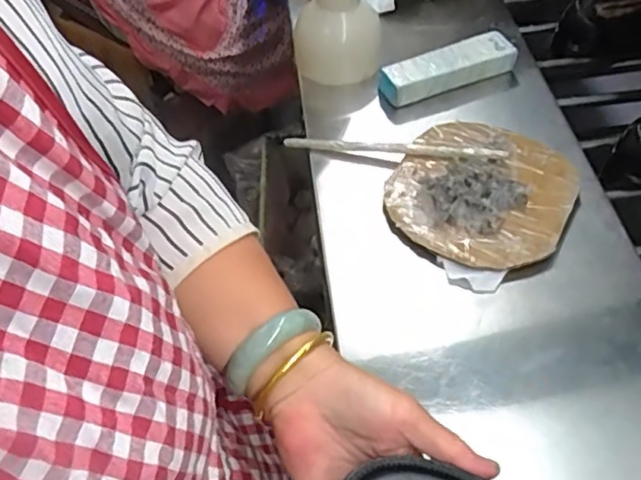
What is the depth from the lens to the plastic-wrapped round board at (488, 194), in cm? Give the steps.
Edges: (389, 176), (558, 244)
Physical size across the view ≈ 15.1 cm
Size in the image = √((558 − 389)² + (244 − 176)²) = 182 px
Focal length ≈ 590 px
Depth = focal length × physical size ÷ size in the image = 590 × 15.1 ÷ 182 = 49.0 cm
